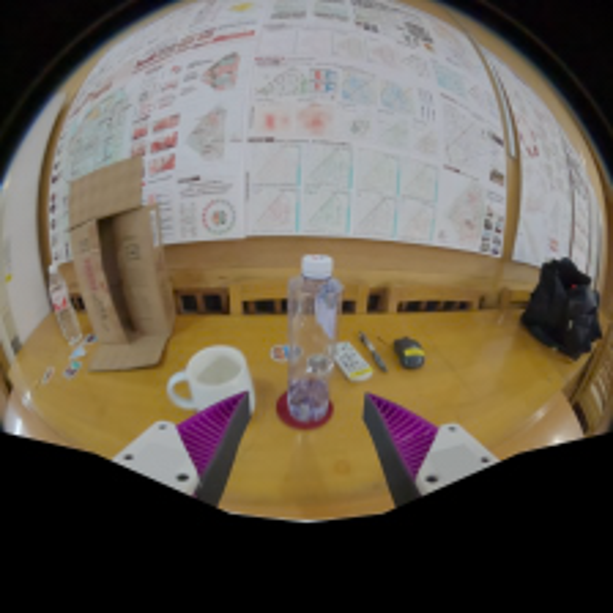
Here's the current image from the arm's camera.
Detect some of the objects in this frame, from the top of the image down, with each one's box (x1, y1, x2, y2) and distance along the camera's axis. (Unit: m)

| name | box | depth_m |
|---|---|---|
| clear plastic bottle | [287, 255, 342, 421] | 0.238 |
| wooden chair | [230, 279, 369, 315] | 0.600 |
| wooden chair | [383, 285, 484, 312] | 0.634 |
| white remote control | [334, 342, 372, 380] | 0.453 |
| white mug | [167, 345, 255, 413] | 0.305 |
| small card | [271, 345, 290, 361] | 0.481 |
| red round coaster | [276, 391, 334, 430] | 0.350 |

